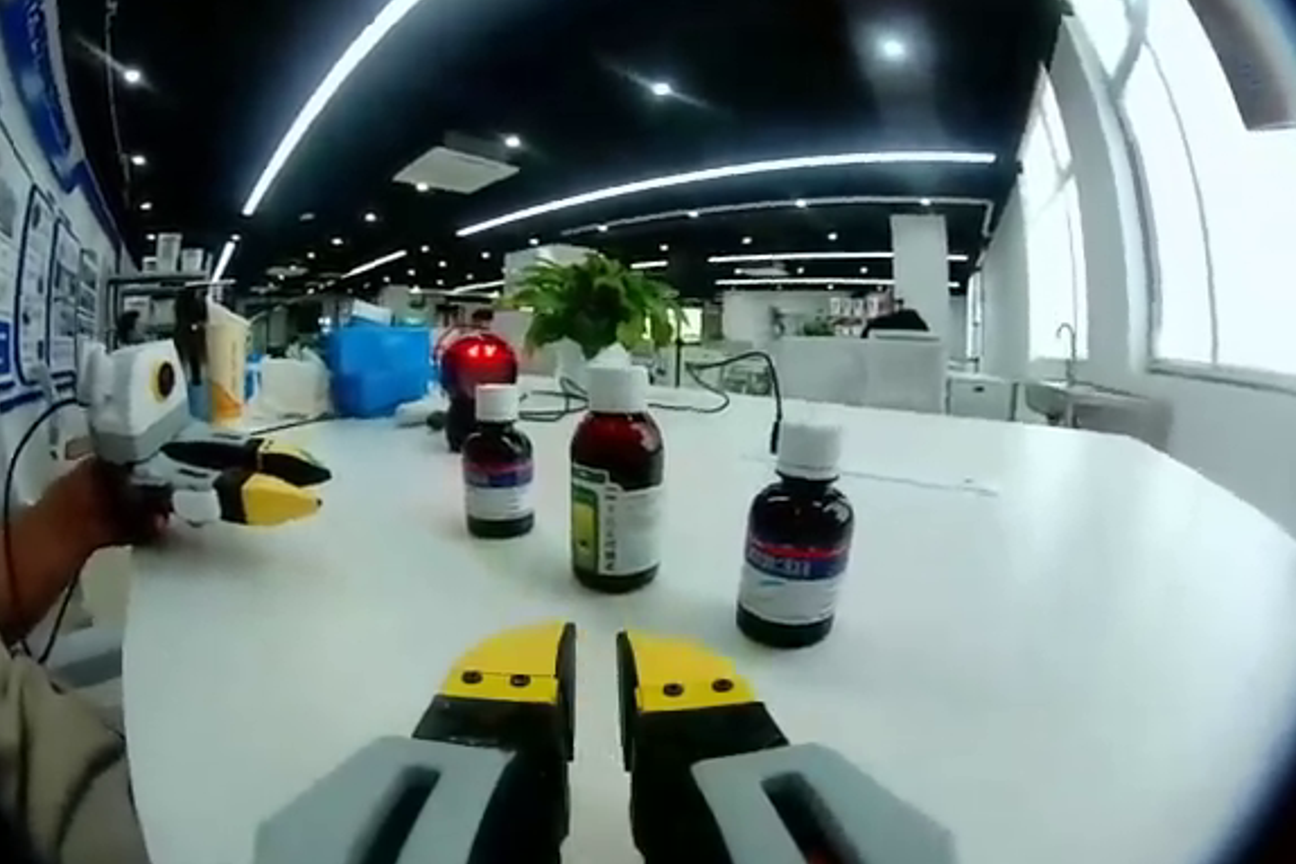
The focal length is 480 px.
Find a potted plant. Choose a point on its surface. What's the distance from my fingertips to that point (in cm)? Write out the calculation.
Where the fingertips would meet: at (654, 596), depth ~ 12.8 cm
Potted plant: at (592, 305), depth ~ 94.2 cm
Ahead = object depth - fingertip depth = 94.2 - 12.8 = 81.4 cm
Right of the fingertips ~ -5.4 cm
Down from the fingertips ~ -24.6 cm
Distance = sqrt(ahead**2 + right**2 + down**2) = sqrt(81.4**2 + (-5.4)**2 + (-24.6)**2) = 85.2 cm
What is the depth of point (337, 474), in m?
0.42
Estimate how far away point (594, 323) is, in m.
0.95
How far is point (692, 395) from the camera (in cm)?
106.9
